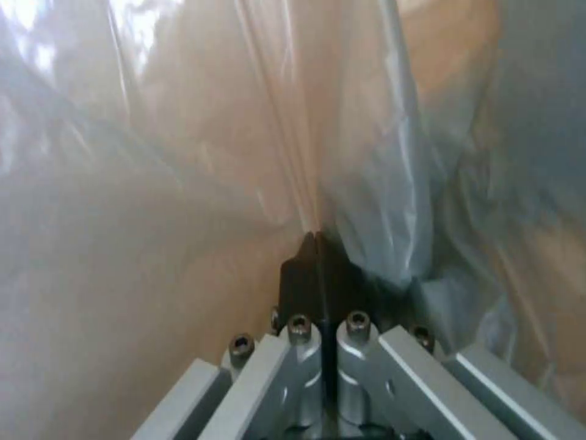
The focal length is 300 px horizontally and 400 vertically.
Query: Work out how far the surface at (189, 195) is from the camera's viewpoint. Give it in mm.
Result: It's roughly 158 mm from the lens.
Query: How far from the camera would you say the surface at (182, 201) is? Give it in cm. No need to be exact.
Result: The depth is 16 cm.
